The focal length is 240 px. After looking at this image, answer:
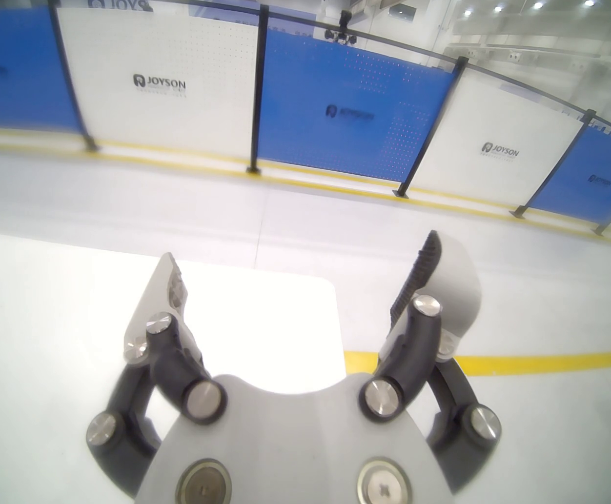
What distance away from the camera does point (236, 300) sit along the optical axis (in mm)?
429

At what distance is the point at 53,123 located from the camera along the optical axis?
176.1 cm

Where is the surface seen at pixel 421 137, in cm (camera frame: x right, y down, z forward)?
(100.4, -98.8, 194.9)

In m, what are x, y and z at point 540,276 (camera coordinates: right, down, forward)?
(1.803, 0.191, 1.711)

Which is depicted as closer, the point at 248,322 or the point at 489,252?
the point at 248,322

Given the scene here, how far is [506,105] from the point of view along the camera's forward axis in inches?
69.90

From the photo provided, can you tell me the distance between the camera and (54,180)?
153.5 cm

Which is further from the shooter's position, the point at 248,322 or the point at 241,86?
the point at 241,86

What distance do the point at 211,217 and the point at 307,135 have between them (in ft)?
3.486

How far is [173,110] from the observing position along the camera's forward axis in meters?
1.762

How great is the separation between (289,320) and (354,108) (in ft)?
6.246

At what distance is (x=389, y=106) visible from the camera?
177.6cm

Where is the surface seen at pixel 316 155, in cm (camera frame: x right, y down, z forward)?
(10.2, -85.7, 203.8)

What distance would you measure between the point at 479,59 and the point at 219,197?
90.65 inches

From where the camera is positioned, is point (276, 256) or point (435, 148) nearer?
point (276, 256)

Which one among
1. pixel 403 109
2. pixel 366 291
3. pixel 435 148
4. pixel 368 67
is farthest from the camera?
pixel 435 148

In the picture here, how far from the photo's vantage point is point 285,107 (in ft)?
5.788

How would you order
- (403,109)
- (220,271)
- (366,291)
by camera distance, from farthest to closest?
(403,109) → (366,291) → (220,271)

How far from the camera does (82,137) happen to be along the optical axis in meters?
1.868

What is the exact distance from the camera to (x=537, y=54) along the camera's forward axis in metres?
1.606

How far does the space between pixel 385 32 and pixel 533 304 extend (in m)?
2.123

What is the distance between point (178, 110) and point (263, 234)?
4.199ft

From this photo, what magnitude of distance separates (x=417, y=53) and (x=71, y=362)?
2.321 metres
